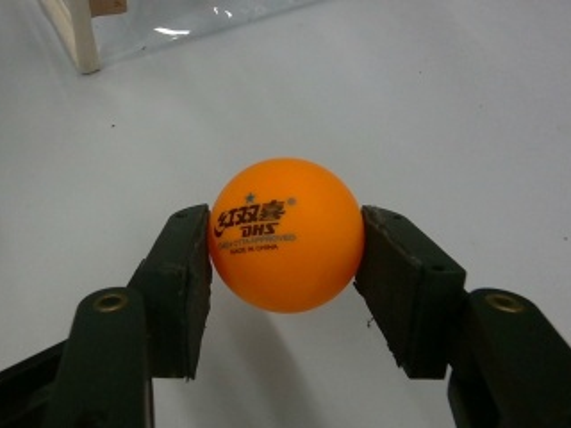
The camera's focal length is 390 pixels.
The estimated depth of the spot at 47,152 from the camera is 16.4 cm.
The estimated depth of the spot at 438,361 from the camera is 7.5 cm.
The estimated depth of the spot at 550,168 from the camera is 20.2 cm.
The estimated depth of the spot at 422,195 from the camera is 18.3 cm.
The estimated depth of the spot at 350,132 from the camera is 19.5 cm.
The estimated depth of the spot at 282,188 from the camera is 7.2 cm.
